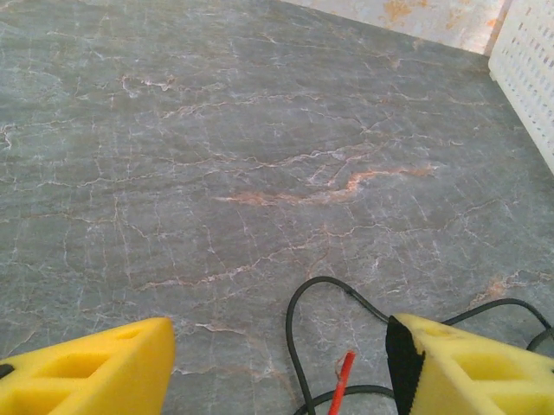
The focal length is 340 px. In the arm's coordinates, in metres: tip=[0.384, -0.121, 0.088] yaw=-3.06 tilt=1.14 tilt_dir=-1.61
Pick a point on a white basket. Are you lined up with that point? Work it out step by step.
White basket: at (522, 56)
Going straight down, the gripper lands at: (236, 389)
Error right in the image ≈ 0.255 m
Error up in the image ≈ 0.292 m
Image right, in the arm's axes = (cos(yaw), sin(yaw)) = (cos(-3.06), sin(-3.06)) = (-0.997, -0.082)
Image up, in the arm's axes = (-sin(yaw), cos(yaw)) = (0.082, -0.997)
Move = error right × image right + error up × image up = 0.255 × (-0.997, -0.082) + 0.292 × (0.082, -0.997) = (-0.230, -0.312) m
New position = tip + move = (0.384, -0.121) + (-0.230, -0.312) = (0.154, -0.433) m
Distance to move = √((-0.230)² + (-0.312)²) = 0.388 m
Lined up (within 0.02 m)? 0.388 ≥ 0.02, so no
